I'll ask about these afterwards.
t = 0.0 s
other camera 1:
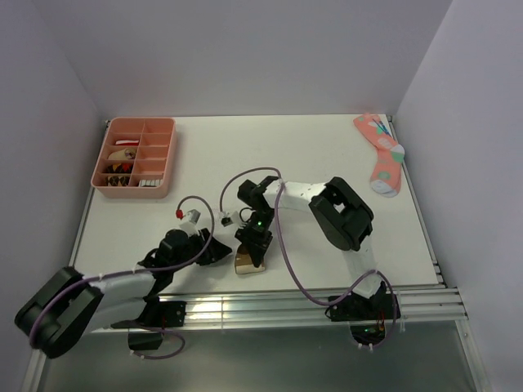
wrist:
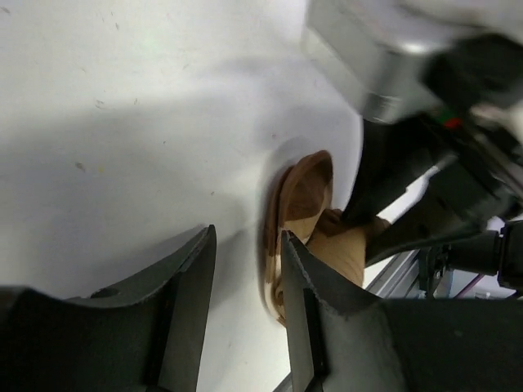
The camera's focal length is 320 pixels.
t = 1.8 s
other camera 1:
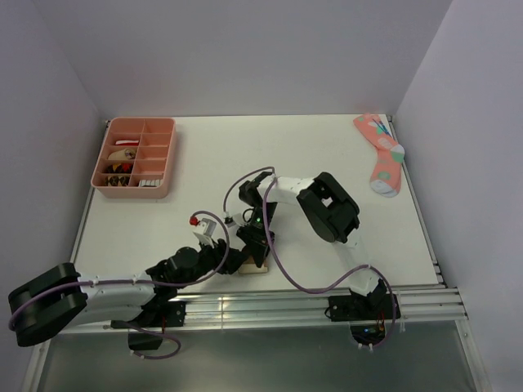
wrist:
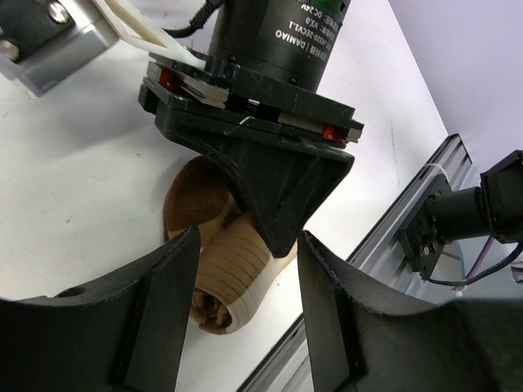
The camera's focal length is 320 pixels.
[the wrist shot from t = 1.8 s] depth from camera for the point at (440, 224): ~40.2 cm
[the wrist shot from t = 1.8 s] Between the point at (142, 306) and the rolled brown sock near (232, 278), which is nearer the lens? the point at (142, 306)
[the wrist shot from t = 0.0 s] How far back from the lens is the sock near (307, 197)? ~19.2 cm
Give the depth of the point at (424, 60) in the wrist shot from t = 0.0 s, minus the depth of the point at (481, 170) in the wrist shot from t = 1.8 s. -56.9 cm
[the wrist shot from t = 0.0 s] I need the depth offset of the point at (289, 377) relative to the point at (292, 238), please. ~9.0 cm
